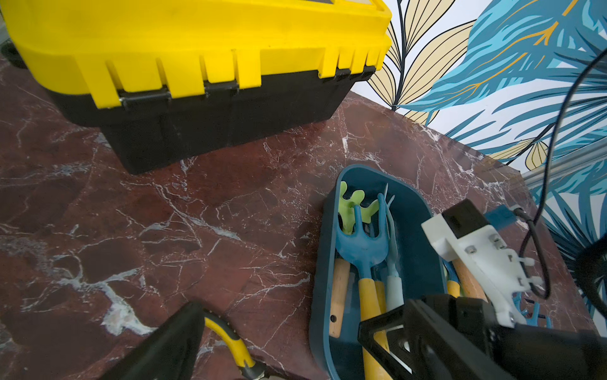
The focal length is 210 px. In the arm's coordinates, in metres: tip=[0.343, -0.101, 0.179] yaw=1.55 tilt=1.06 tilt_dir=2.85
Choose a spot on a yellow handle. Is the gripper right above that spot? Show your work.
Yellow handle: pixel (370, 288)
Spot straight below the gripper: (238, 317)
Error right in the image ≈ 0.143 m
Error up in the image ≈ 0.028 m
Image right, in the arm's axes = (cos(yaw), sin(yaw)) = (cos(1.55), sin(1.55)) = (0.021, 1.000)
Image up, in the arm's axes = (-sin(yaw), cos(yaw)) = (-1.000, 0.021)
Move = error right × image right + error up × image up = 0.143 × (0.021, 1.000) + 0.028 × (-1.000, 0.021) = (-0.025, 0.144) m
Goal = tip + move = (0.343, -0.101) + (-0.025, 0.144) = (0.318, 0.043) m
Length of the move = √((-0.025)² + 0.144²) = 0.146 m
Lined up (within 0.02 m)? 0.146 ≥ 0.02, so no
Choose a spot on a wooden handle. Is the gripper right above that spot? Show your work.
Wooden handle: pixel (342, 265)
Spot straight below the gripper: (238, 317)
Error right in the image ≈ 0.116 m
Error up in the image ≈ 0.052 m
Image right, in the arm's axes = (cos(yaw), sin(yaw)) = (cos(1.55), sin(1.55)) = (0.021, 1.000)
Image up, in the arm's axes = (-sin(yaw), cos(yaw)) = (-1.000, 0.021)
Move = error right × image right + error up × image up = 0.116 × (0.021, 1.000) + 0.052 × (-1.000, 0.021) = (-0.050, 0.117) m
Goal = tip + move = (0.343, -0.101) + (-0.050, 0.117) = (0.293, 0.016) m
Length of the move = √((-0.050)² + 0.117²) = 0.127 m
Lined up (within 0.02 m)? 0.127 ≥ 0.02, so no
